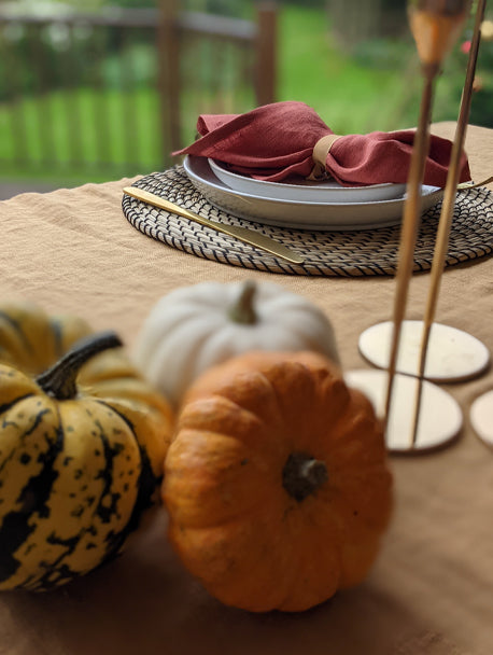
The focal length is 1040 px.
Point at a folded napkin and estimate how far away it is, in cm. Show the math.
Position in the image: (313, 149)
Edges: (173, 153), (468, 166)
Apparent size = sqrt((468 - 173)^2 + (166 - 153)^2) = 295 px
Real size ≈ 29.3 cm
Depth = focal length * real size / apparent size = 1040 * 29.3 / 295 = 103.3 cm
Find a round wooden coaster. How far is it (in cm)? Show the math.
Position in the image: (439, 354)
Edges: (358, 340), (489, 360)
Apparent size = sqrt((489 - 358)^2 + (360 - 340)^2) = 133 px
Real size ≈ 9.9 cm
Depth = focal length * real size / apparent size = 1040 * 9.9 / 133 = 77.4 cm
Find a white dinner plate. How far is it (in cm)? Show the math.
Position in the image: (299, 209)
Edges: (194, 185), (431, 207)
Apparent size = sqrt((431 - 194)^2 + (207 - 185)^2) = 238 px
Real size ≈ 22.2 cm
Depth = focal length * real size / apparent size = 1040 * 22.2 / 238 = 97.0 cm
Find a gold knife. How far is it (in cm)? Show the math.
Position in the image: (215, 225)
Edges: (125, 189), (304, 260)
Apparent size = sqrt((304 - 125)^2 + (260 - 189)^2) = 193 px
Real size ≈ 17.4 cm
Depth = focal length * real size / apparent size = 1040 * 17.4 / 193 = 93.8 cm
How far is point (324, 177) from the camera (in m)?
1.028
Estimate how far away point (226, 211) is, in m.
1.009
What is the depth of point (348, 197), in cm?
96.0
